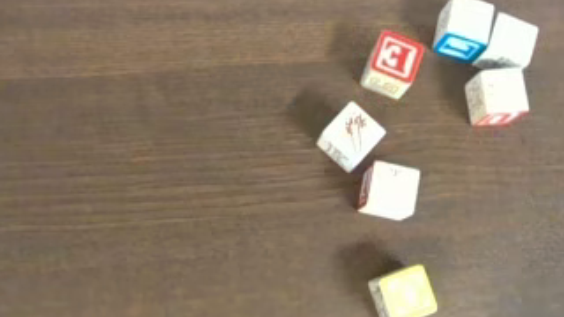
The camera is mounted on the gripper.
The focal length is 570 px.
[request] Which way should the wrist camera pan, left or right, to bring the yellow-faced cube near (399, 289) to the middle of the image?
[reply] Right
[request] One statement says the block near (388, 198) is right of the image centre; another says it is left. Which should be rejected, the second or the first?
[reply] The second
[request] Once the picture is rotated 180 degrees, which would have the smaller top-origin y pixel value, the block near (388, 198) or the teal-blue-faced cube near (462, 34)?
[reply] The block
